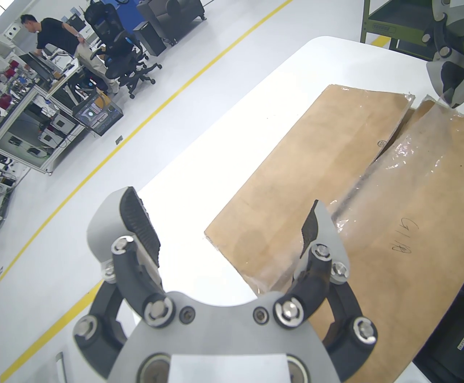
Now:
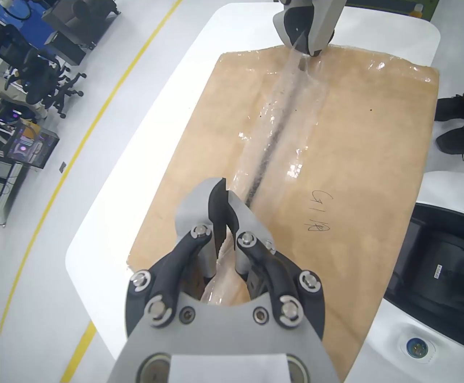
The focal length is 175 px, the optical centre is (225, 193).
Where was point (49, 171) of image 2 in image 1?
[106, 140]
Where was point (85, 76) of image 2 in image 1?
[160, 67]
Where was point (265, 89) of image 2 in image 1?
[371, 123]
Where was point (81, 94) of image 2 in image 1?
[153, 82]
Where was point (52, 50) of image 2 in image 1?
[138, 37]
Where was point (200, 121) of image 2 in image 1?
[301, 134]
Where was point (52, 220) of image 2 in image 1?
[95, 182]
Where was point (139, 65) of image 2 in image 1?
[211, 69]
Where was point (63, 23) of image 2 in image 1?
[155, 16]
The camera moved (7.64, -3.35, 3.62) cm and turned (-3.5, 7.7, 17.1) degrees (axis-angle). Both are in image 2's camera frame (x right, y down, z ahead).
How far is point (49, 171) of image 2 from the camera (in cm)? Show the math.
Match in image 1: (106, 140)
Lens distortion: too large to triangulate
Depth by eye ≈ 203.1 cm
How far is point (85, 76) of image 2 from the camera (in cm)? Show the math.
Match in image 1: (160, 67)
Lens distortion: too large to triangulate
Depth by eye ≈ 229.5 cm
